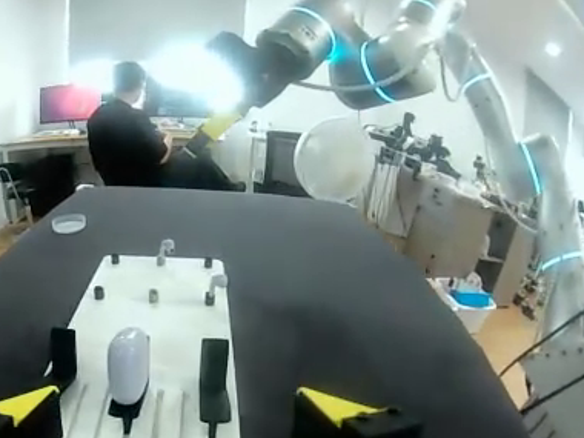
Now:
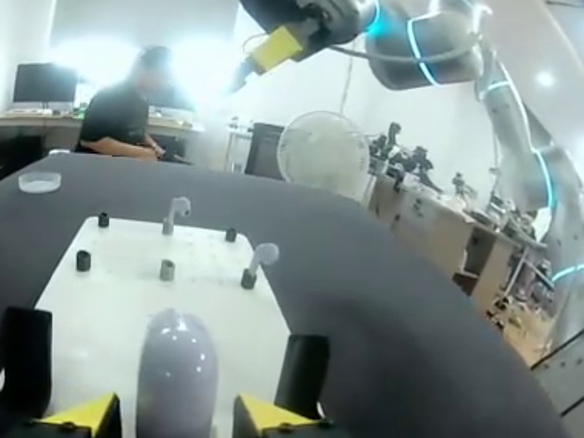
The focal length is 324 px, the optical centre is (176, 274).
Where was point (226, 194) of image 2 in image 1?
[222, 220]
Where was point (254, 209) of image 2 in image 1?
[243, 233]
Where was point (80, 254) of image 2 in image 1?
[97, 288]
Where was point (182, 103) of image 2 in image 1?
[202, 112]
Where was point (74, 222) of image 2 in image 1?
[95, 259]
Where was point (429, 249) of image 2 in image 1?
[450, 238]
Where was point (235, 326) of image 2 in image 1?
[193, 333]
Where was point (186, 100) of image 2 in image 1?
[205, 109]
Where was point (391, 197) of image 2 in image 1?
[411, 187]
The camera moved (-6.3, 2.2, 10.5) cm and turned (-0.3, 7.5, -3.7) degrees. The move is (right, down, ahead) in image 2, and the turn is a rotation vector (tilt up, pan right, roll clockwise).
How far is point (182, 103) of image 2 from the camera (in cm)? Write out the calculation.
In image 1: (202, 112)
Lens distortion: too large to triangulate
Estimated depth ≈ 207.7 cm
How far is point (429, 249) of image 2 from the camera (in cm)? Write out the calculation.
In image 1: (450, 238)
Lens distortion: too large to triangulate
Estimated depth ≈ 142.5 cm
